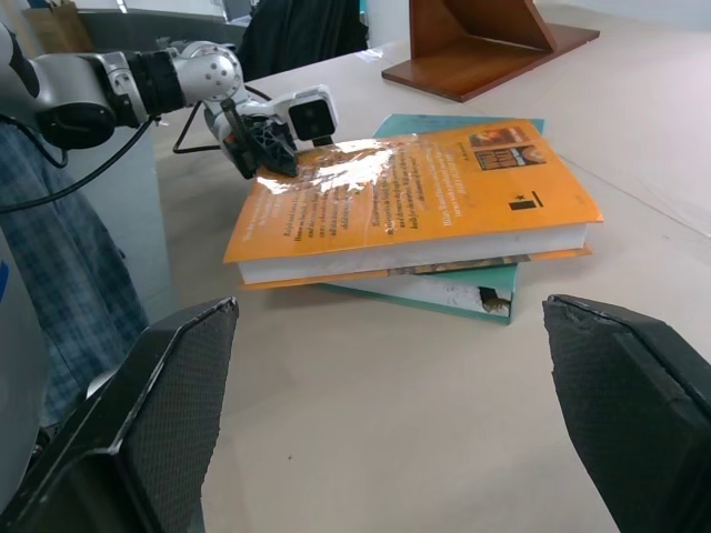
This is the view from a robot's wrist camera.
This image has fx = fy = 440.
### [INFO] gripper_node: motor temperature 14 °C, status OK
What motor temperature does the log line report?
The log line reports a motor temperature of 14 °C.

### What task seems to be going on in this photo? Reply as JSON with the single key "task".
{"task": "handling stacked books with robot grippers"}

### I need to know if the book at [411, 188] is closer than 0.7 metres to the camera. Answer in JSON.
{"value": true}

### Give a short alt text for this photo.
Robot arm reaching over stacked books

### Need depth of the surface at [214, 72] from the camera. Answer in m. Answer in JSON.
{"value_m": 0.392}

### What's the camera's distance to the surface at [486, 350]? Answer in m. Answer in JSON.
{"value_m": 0.264}

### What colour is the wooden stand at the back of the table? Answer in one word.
Brown

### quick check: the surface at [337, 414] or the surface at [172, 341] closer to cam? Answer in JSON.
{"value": "surface at [172, 341]"}

